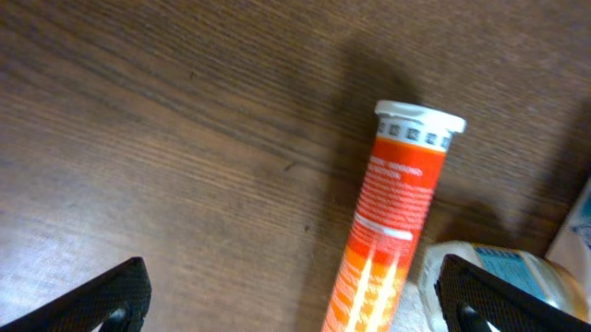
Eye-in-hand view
Query: The orange tube closer than 0.11 m to the fingertips? Format: JSON
Result: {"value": true}
Query: the white bottle at <524, 270> less than 0.05 m from the end effector fingertips
Format: JSON
Result: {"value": false}
